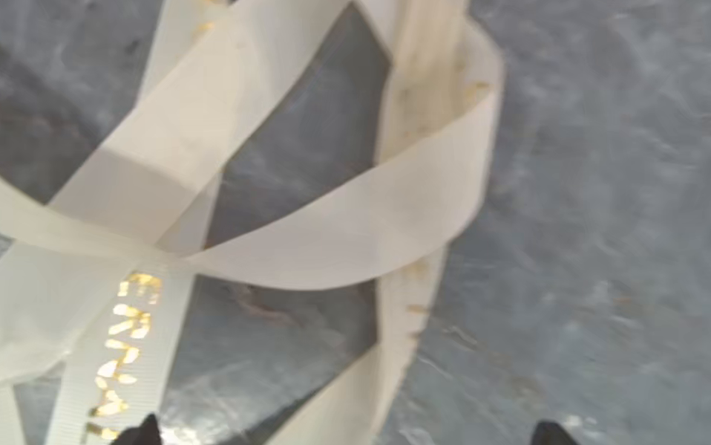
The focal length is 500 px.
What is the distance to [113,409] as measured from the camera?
13.3 centimetres

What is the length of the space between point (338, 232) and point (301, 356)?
35 mm

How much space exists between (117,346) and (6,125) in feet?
0.193

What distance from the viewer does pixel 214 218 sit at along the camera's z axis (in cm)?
13.3

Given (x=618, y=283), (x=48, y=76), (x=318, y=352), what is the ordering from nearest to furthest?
(x=48, y=76)
(x=318, y=352)
(x=618, y=283)

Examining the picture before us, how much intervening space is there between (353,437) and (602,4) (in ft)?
0.472

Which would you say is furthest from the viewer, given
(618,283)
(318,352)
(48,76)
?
(618,283)

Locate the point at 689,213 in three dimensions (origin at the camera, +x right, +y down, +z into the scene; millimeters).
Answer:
(110, -4, 171)

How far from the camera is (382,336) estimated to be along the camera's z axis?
15.0 centimetres

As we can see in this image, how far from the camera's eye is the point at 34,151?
12.0 centimetres

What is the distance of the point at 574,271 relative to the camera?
6.43 inches

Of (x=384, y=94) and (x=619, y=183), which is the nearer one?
(x=384, y=94)

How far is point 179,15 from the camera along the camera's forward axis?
123 millimetres

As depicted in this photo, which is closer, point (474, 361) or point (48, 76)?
point (48, 76)

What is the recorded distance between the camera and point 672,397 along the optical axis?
179mm

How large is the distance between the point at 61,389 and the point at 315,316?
6.8 centimetres

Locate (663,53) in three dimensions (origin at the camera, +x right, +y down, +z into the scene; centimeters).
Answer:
(9.9, -5.1, 16.2)

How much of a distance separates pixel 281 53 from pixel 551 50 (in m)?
0.083

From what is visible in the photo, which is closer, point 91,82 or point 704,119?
point 91,82

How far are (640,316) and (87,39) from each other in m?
0.183

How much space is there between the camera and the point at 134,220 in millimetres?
127

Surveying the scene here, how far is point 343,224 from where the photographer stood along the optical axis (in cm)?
13.5

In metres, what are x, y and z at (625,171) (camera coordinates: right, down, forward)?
(0.086, -0.016, 0.163)
